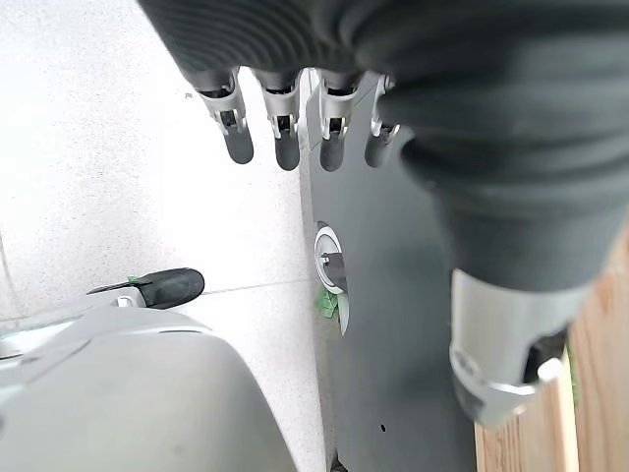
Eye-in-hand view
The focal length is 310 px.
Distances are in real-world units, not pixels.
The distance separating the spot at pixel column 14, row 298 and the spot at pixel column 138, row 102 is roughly 40.3 cm.
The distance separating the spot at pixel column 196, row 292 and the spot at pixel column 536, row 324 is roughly 58.6 cm.
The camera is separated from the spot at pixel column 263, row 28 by 6.9 cm.
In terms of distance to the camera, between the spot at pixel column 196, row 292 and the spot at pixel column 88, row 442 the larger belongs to the spot at pixel column 196, row 292.
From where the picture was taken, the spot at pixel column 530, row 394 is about 8.2 cm away.
